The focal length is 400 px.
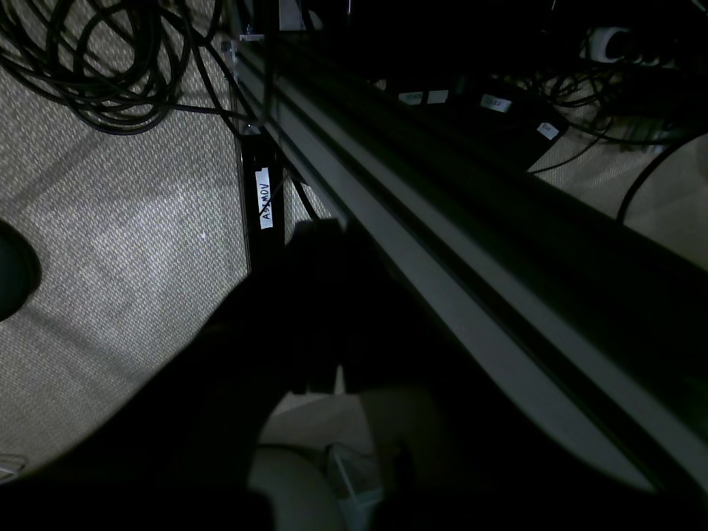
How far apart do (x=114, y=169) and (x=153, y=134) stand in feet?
0.311

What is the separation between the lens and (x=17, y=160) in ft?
2.017

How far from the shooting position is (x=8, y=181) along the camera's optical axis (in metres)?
0.624

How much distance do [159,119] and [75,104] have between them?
0.403 feet

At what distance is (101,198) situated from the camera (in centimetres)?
69.4

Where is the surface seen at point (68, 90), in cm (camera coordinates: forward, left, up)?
(58.6, 43.6, 26.8)

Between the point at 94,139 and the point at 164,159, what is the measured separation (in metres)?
0.111

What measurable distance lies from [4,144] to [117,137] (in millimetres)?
165

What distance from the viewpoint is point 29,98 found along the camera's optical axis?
0.579 metres

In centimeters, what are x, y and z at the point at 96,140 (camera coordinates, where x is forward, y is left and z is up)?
(64.3, 42.9, 20.9)

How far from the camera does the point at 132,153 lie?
67.5 centimetres

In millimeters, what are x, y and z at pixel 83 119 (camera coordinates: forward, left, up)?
(620, 436, 235)

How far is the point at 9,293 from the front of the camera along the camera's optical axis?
2.330ft

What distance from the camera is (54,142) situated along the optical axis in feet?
2.038

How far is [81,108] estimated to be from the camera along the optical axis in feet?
1.999

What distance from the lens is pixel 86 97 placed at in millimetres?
603
